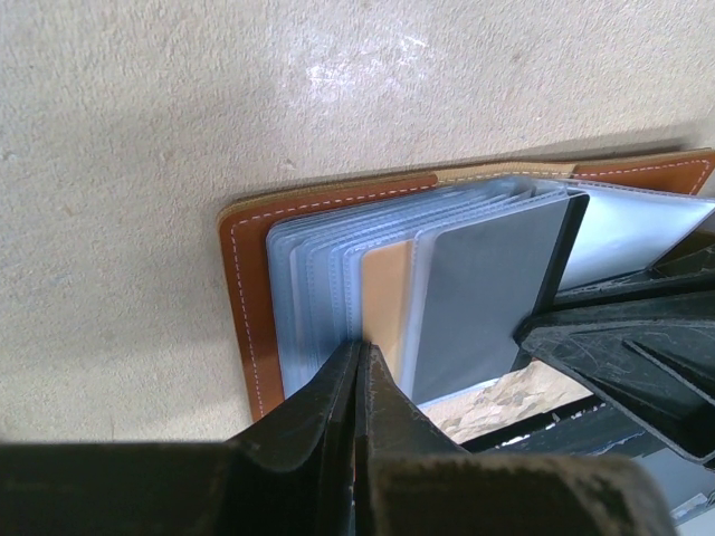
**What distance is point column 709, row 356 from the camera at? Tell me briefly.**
Measured from the camera, point column 709, row 356 is 15.8 centimetres away.

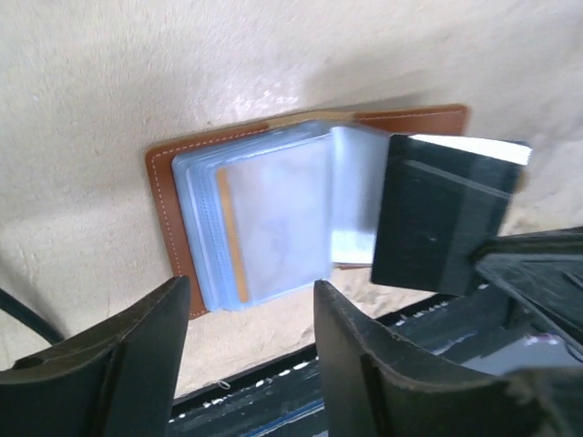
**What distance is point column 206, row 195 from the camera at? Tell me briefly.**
Measured from the camera, point column 206, row 195 is 17.4 centimetres away.

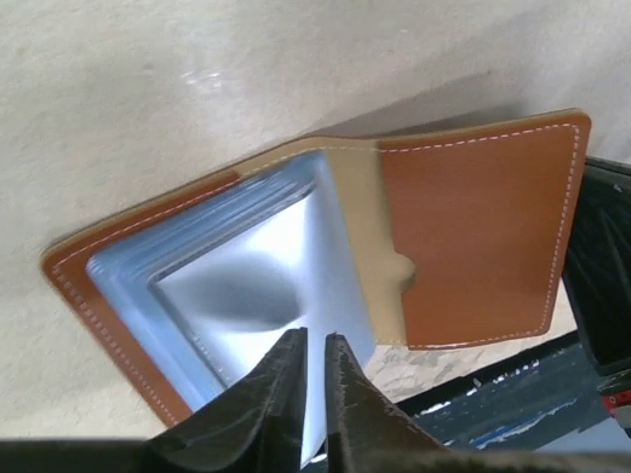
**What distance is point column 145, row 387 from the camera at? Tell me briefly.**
Measured from the camera, point column 145, row 387 is 17.3 centimetres away.

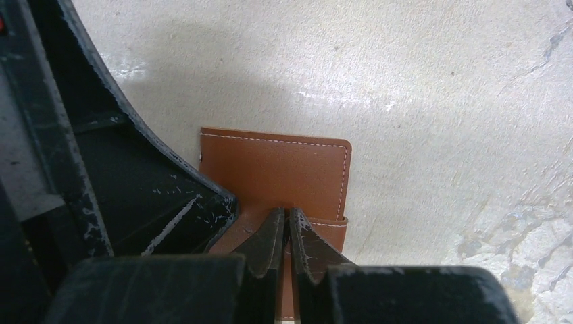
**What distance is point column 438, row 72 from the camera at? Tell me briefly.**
Measured from the camera, point column 438, row 72 is 16.3 centimetres away.

